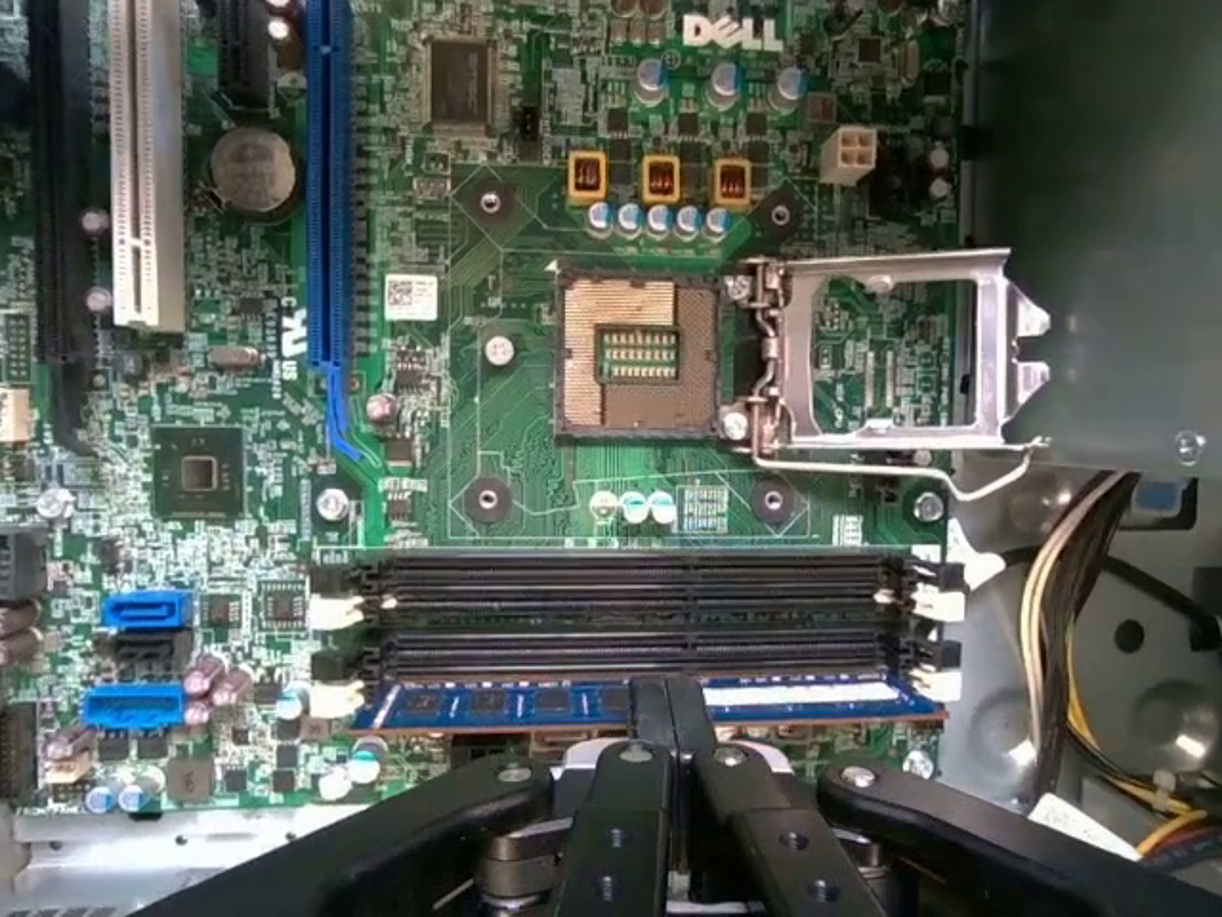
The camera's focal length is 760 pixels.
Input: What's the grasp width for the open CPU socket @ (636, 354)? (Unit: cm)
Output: 3.9 centimeters.
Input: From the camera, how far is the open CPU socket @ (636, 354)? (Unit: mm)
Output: 195 millimeters.
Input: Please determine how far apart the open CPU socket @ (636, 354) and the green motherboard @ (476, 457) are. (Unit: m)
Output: 0.049 meters.
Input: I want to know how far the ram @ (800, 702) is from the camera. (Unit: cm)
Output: 17.6 centimeters.
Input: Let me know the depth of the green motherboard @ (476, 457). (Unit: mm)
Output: 194 millimeters.
